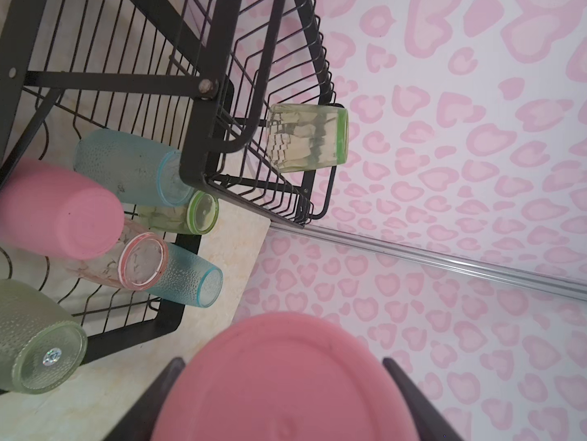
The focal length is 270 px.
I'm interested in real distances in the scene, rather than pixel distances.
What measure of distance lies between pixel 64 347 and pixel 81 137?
216 millimetres

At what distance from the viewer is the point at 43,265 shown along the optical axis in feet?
0.943

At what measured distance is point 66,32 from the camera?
0.917ft

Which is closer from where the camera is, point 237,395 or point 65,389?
point 237,395

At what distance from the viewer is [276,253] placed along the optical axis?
3.122 ft

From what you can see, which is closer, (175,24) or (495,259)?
(175,24)

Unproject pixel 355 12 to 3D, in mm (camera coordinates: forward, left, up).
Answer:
(403, -90, 287)

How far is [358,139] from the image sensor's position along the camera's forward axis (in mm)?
594

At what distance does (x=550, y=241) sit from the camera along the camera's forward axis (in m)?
0.654

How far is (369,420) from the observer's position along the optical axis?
0.213 ft

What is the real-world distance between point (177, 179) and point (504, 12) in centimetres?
45.3

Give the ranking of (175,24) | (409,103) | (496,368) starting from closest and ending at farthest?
(175,24)
(409,103)
(496,368)

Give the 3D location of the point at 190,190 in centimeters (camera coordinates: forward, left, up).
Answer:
(31.3, 12.1, 3.3)

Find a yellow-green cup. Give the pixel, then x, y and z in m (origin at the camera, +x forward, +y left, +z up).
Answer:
(305, 136), at (0.325, -0.013, 0.093)

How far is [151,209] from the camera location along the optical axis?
0.377 m

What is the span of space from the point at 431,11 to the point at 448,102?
0.146 metres

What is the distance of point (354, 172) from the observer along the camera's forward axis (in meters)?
0.676

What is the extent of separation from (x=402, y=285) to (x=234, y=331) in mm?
837
